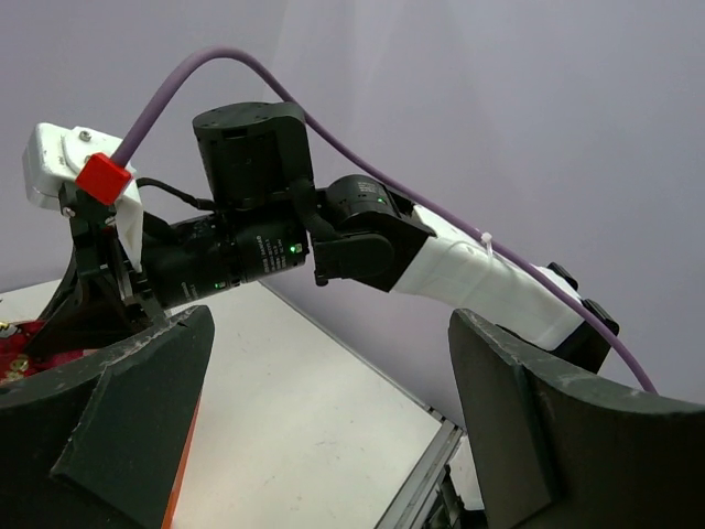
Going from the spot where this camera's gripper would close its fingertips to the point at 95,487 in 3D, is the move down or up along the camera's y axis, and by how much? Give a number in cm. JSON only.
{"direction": "down", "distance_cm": 2.5}

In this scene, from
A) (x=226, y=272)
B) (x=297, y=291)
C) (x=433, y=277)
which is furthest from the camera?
(x=297, y=291)

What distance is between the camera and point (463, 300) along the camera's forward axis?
1.157 feet

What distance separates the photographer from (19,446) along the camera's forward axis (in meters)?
0.063

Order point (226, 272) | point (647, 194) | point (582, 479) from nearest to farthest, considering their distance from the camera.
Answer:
point (582, 479) → point (226, 272) → point (647, 194)

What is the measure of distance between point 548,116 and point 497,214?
0.171 metres

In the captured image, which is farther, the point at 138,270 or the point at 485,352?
the point at 138,270

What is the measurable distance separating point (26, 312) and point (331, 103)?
0.664 m

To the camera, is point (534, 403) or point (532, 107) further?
point (532, 107)

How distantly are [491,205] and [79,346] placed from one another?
0.644 metres

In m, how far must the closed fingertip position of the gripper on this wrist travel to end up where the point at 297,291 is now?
0.888

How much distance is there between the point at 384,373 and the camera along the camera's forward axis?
92.5cm

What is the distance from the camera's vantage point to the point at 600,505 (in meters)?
0.065

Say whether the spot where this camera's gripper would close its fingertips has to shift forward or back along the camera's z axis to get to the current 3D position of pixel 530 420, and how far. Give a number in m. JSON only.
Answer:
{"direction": "back", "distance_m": 0.066}

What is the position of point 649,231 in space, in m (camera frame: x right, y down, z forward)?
(0.448, -0.054, 0.628)

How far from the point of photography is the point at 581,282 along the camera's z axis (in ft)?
2.288

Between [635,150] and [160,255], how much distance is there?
64.9cm

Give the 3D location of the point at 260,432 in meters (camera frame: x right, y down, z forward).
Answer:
(-0.133, 0.261, 0.687)

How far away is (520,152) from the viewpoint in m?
0.694

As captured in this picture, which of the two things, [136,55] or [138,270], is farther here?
[136,55]

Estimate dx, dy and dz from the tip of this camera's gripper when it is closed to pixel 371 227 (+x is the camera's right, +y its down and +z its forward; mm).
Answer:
(24, -45, 144)

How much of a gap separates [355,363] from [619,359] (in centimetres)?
47.6

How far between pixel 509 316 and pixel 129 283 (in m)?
0.295

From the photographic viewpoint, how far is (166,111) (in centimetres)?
80.0

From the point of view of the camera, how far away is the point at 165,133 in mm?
825

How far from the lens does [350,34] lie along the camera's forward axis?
79.9cm

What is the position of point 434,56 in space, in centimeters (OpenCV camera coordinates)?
(15.3, -35.9, 72.9)
